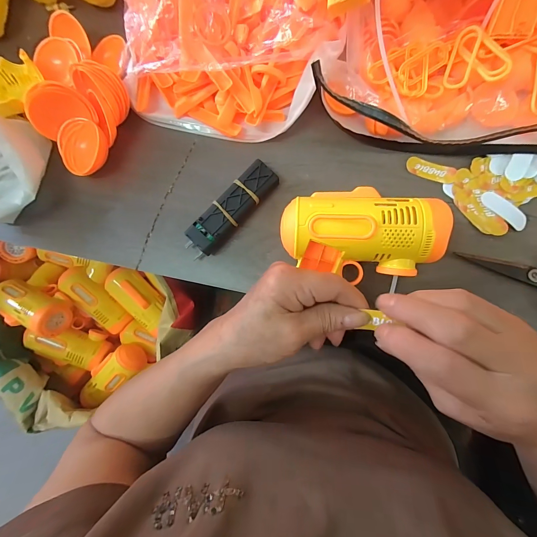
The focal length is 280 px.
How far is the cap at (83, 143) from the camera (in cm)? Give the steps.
Endpoints: (83, 118), (83, 176)
Physical size ≈ 6.5 cm
Apparent size = 176 - 118 = 58 px
Depth = focal length * physical size / apparent size = 280 * 6.5 / 58 = 31.4 cm
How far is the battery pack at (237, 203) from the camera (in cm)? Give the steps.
Endpoints: (270, 169), (195, 247)
Physical size ≈ 11.3 cm
Apparent size = sqrt((270 - 195)^2 + (247 - 169)^2) = 108 px
Depth = focal length * physical size / apparent size = 280 * 11.3 / 108 = 29.3 cm
